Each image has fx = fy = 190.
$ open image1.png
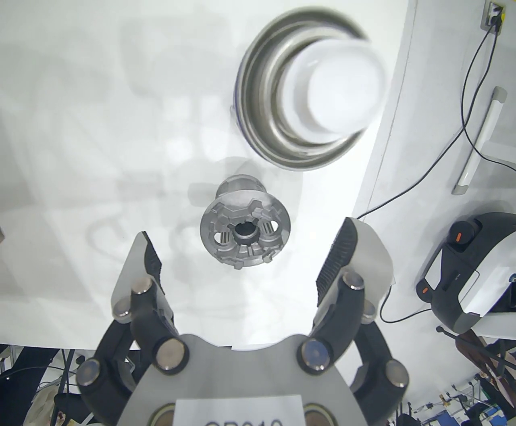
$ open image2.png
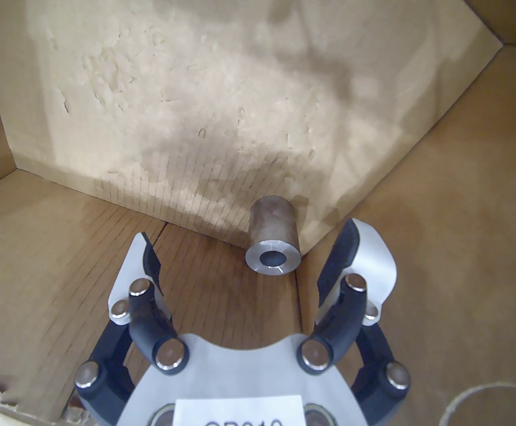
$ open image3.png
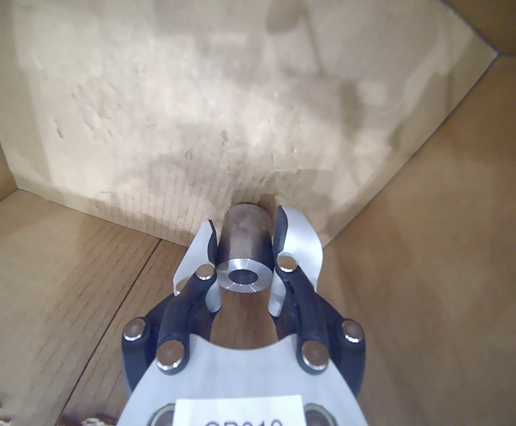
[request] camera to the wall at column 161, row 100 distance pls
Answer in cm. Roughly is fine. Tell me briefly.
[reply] Looks like 11 cm.
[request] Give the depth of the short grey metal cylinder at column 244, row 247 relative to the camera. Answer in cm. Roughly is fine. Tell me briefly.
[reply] Estimated at 11 cm.
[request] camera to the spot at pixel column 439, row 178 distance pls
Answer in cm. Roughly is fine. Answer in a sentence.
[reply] The camera is 10 cm from the spot at pixel column 439, row 178.
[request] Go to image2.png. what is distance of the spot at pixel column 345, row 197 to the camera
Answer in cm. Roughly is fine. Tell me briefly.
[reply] Depth: 16 cm.
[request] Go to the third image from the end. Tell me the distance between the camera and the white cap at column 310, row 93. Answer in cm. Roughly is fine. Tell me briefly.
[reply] 4 cm, roughly.
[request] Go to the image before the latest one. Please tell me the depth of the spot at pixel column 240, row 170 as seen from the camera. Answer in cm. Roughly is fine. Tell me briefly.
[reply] Looks like 15 cm.
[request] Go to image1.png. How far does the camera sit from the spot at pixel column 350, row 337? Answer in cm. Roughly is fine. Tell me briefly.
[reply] It's about 6 cm away.
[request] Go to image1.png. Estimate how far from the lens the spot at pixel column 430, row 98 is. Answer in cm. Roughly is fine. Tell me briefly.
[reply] 67 cm from the camera.
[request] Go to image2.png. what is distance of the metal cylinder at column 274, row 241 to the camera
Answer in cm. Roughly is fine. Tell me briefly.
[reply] It's about 13 cm away.
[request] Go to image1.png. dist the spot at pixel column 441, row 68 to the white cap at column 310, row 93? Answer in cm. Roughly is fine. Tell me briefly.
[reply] Straight line: 103 cm.
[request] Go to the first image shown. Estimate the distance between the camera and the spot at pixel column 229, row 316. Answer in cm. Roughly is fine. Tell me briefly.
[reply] It's about 25 cm away.
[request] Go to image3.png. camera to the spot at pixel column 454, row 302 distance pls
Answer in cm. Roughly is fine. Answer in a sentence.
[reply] The camera is 8 cm from the spot at pixel column 454, row 302.
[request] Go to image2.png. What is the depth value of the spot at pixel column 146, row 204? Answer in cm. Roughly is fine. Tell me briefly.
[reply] 18 cm, roughly.
